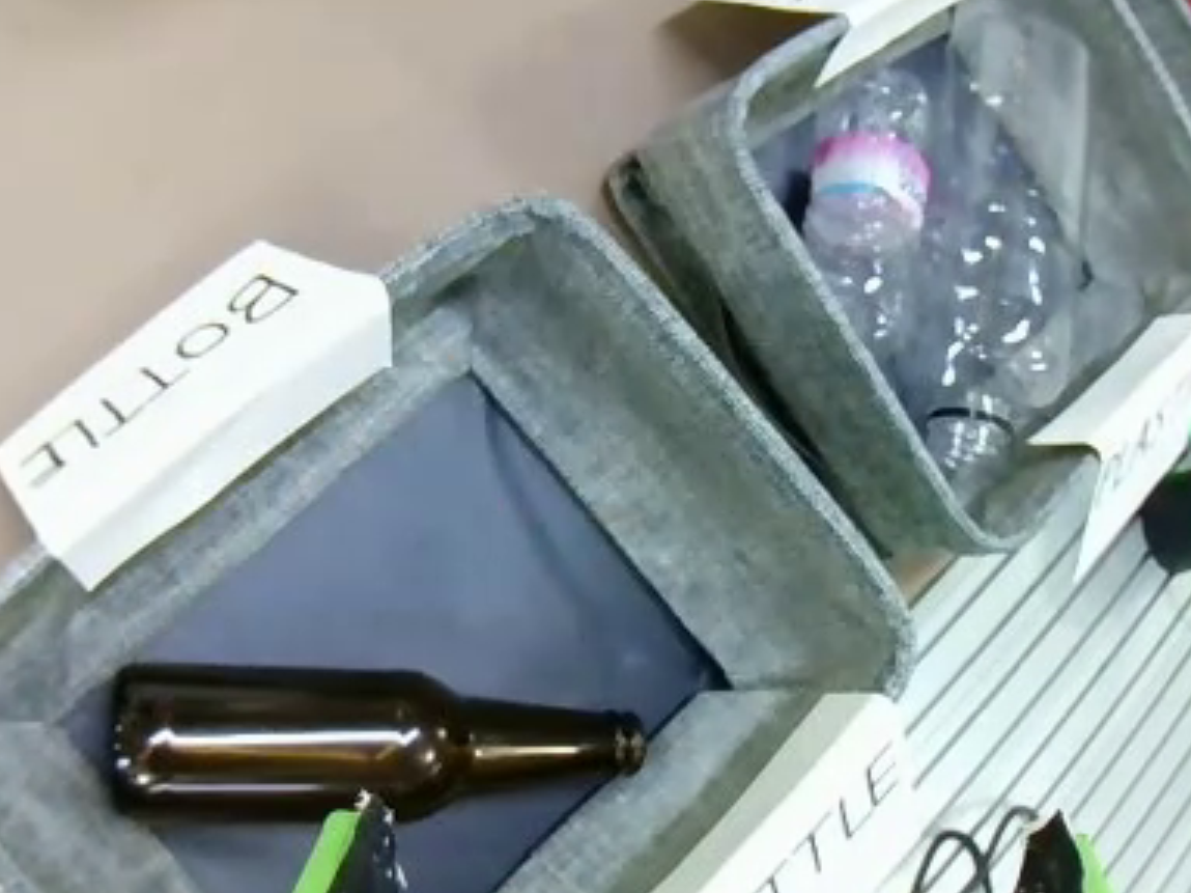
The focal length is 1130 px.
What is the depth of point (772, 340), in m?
0.438
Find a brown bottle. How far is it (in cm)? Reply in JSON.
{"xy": [209, 745], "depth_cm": 35.2}
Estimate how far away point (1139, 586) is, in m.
0.791
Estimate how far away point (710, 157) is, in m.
0.403
